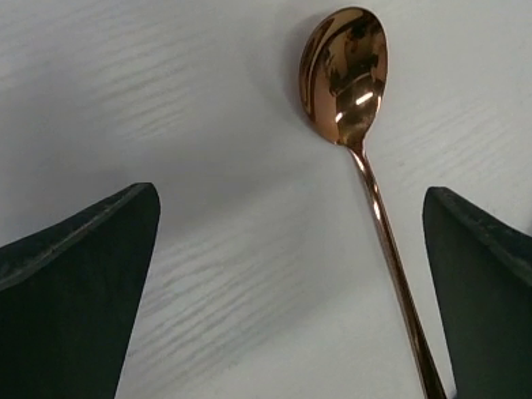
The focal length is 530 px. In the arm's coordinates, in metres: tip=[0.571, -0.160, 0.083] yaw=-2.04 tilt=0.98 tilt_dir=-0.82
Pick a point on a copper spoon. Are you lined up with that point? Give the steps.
Copper spoon: pixel (383, 224)
Going straight down, the gripper lands at: (237, 185)
Gap right in the picture ≈ 0.062 m
Gap up in the picture ≈ -0.018 m
Picture right, in the arm's axes = (cos(yaw), sin(yaw)) = (cos(-2.04), sin(-2.04)) = (-0.452, -0.892)
Picture up, in the arm's axes = (-sin(yaw), cos(yaw)) = (0.892, -0.452)
Move = gap right × picture right + gap up × picture up = 0.062 × (-0.452, -0.892) + (-0.018) × (0.892, -0.452) = (-0.044, -0.047) m
Goal = tip + move = (0.571, -0.160) + (-0.044, -0.047) = (0.527, -0.207) m
Length of the move = √((-0.044)² + (-0.047)²) = 0.064 m
Lined up (within 0.02 m)? 0.064 ≥ 0.02, so no
